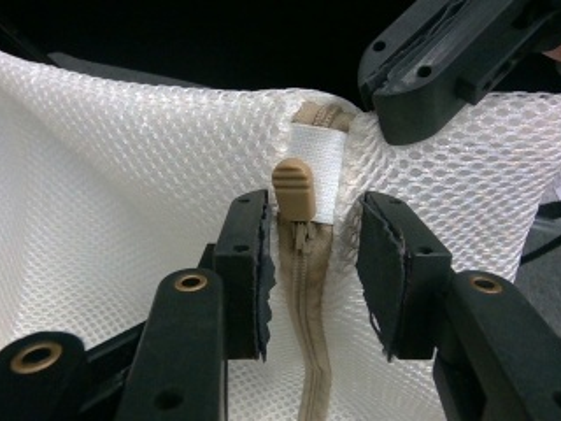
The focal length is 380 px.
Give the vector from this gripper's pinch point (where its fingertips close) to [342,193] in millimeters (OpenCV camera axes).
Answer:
(13, -14, 24)

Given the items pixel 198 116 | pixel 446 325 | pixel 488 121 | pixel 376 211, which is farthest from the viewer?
pixel 198 116

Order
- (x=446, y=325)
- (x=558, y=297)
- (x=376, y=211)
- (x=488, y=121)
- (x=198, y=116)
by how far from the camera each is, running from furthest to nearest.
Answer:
(x=558, y=297)
(x=198, y=116)
(x=488, y=121)
(x=376, y=211)
(x=446, y=325)

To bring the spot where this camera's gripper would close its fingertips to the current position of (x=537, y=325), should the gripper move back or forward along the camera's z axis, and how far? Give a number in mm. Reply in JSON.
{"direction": "back", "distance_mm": 54}

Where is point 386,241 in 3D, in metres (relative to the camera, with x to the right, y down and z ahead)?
(0.024, 0.007, 0.088)

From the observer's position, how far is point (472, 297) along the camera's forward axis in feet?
0.217

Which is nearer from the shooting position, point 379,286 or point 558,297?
point 379,286

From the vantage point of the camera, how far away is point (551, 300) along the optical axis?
107.8 centimetres

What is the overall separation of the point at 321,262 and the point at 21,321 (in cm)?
18.0

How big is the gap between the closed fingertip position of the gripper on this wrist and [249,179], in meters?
0.046

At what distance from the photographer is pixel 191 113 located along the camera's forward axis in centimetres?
15.1

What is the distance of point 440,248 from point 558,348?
27mm

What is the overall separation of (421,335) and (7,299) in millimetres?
233

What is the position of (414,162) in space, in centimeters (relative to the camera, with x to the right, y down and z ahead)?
(4.6, -1.6, 12.9)

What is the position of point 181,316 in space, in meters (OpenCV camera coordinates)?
(-0.016, 0.018, 0.063)

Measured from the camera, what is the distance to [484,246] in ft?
0.463

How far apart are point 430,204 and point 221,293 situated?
94 millimetres

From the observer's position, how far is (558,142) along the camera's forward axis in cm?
12.2

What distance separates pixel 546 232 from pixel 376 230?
140.6 centimetres

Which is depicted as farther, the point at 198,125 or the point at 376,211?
the point at 198,125

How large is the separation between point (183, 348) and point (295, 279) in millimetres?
90

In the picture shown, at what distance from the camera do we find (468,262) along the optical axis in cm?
14.4

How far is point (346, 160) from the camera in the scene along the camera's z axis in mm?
137

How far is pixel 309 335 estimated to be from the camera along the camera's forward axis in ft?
0.515

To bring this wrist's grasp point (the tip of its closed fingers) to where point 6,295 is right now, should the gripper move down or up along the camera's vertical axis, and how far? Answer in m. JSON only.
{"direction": "down", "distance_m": 0.042}

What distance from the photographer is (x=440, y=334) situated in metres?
0.076

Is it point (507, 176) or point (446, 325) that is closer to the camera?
point (446, 325)
